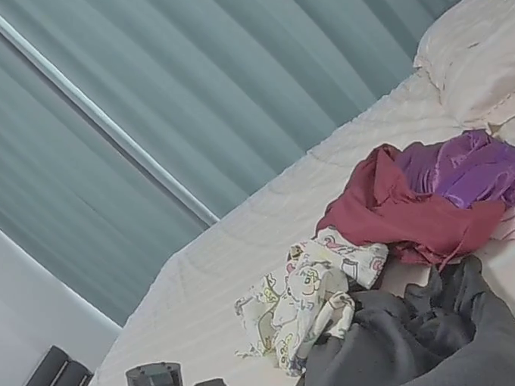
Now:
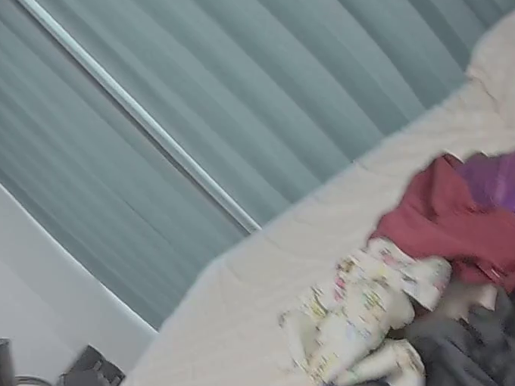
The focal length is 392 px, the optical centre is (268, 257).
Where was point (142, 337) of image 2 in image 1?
[106, 334]
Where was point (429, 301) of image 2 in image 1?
[367, 280]
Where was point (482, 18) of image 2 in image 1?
[429, 9]
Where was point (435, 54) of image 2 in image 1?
[384, 45]
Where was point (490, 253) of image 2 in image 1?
[424, 237]
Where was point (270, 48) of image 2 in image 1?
[222, 42]
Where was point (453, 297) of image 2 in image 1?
[390, 277]
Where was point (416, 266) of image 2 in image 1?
[357, 251]
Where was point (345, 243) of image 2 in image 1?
[298, 231]
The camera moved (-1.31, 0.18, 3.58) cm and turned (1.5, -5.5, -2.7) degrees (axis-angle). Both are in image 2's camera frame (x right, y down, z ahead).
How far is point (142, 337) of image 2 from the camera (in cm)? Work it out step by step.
Match in image 1: (106, 334)
Lens distortion: too large to triangulate
Estimated depth ≈ 306.8 cm
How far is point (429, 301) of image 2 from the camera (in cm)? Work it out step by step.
Match in image 1: (367, 280)
Lens distortion: too large to triangulate
Estimated depth ≈ 44.6 cm
